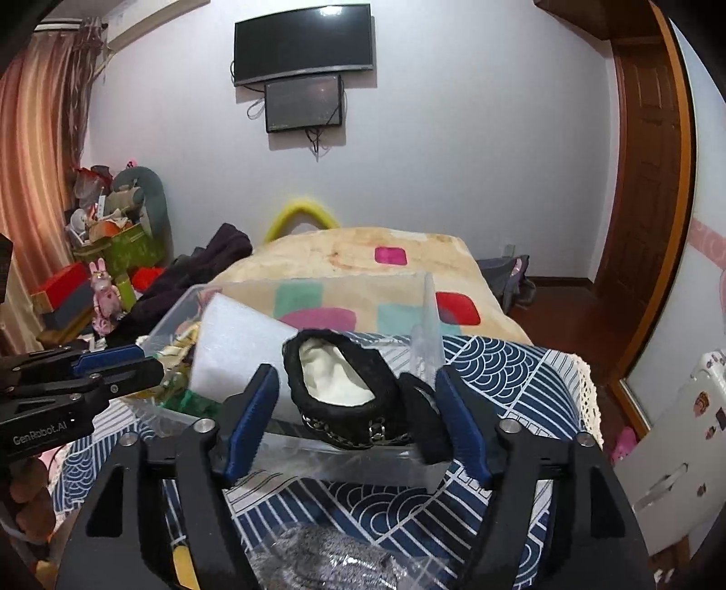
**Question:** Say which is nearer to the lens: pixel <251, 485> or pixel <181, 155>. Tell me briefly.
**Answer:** Pixel <251, 485>, I think.

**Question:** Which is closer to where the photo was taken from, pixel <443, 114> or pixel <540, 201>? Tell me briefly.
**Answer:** Going with pixel <443, 114>.

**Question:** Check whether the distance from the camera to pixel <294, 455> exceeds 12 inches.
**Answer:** No.

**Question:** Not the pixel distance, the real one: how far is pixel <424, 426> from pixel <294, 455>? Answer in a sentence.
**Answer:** The distance is about 3.3 inches.

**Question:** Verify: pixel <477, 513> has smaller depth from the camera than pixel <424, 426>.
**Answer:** No.

